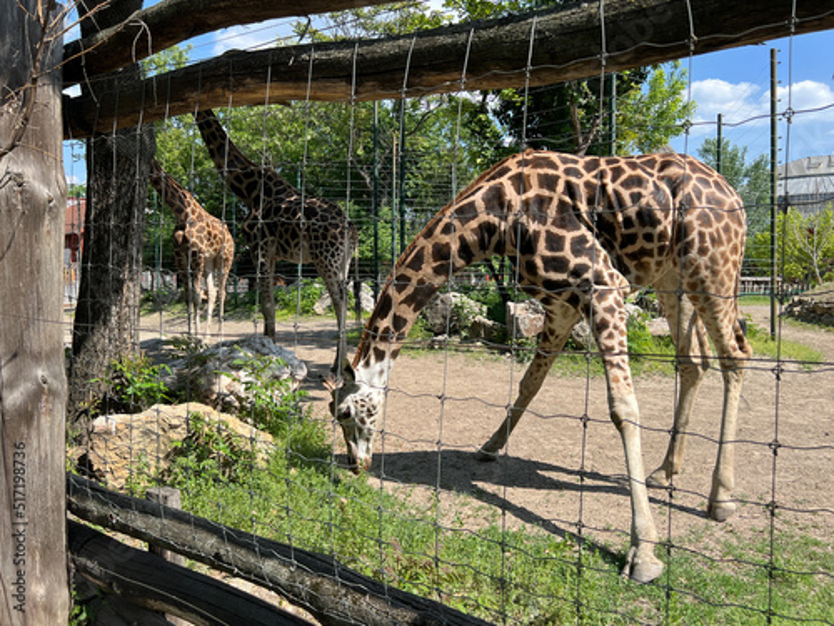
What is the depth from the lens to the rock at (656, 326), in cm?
1010.2
